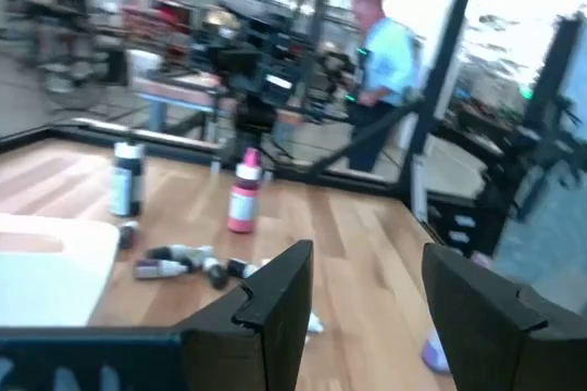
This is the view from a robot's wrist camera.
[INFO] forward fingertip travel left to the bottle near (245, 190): 364 millimeters.
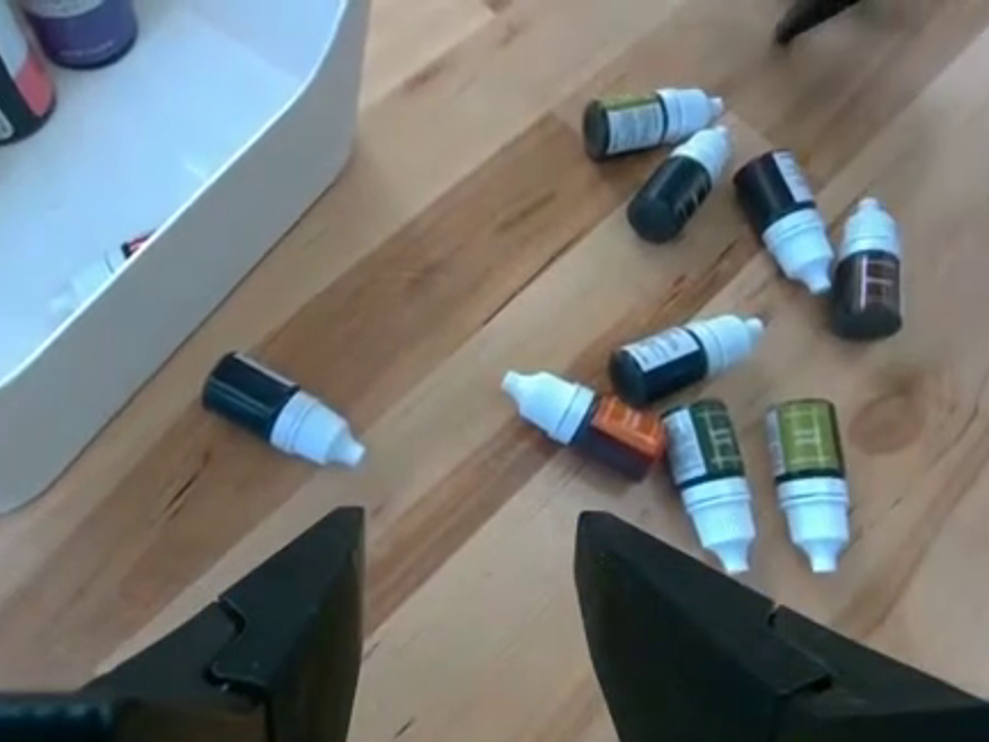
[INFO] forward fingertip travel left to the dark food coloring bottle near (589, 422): 104 millimeters.
